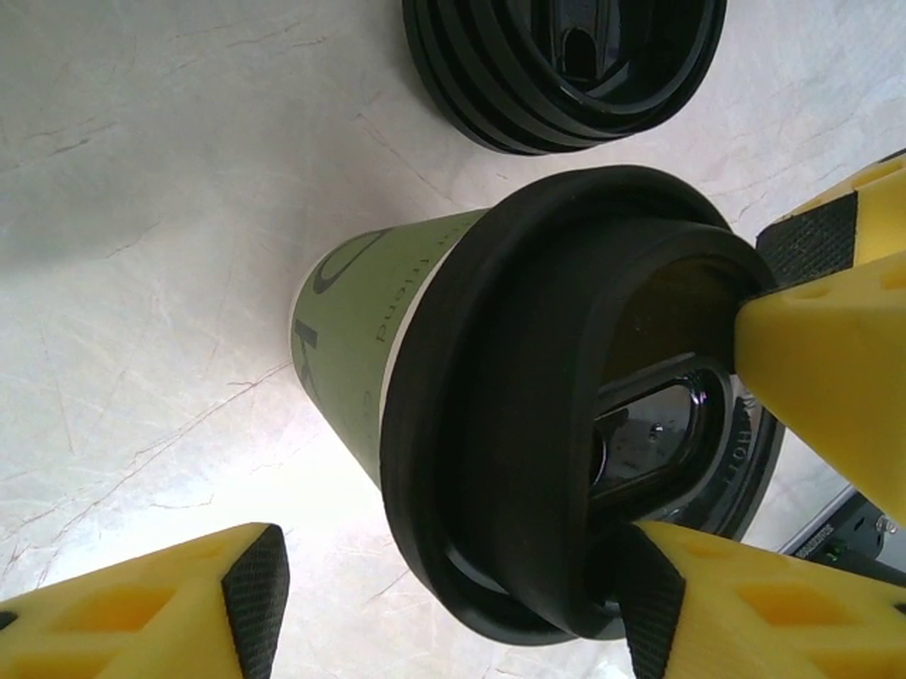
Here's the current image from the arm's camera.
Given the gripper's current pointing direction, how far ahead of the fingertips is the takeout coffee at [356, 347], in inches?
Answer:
Around 1.2 inches forward.
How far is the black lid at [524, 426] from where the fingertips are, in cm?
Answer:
About 3.2 centimeters.
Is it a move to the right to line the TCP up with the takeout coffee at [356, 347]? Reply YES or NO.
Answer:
NO
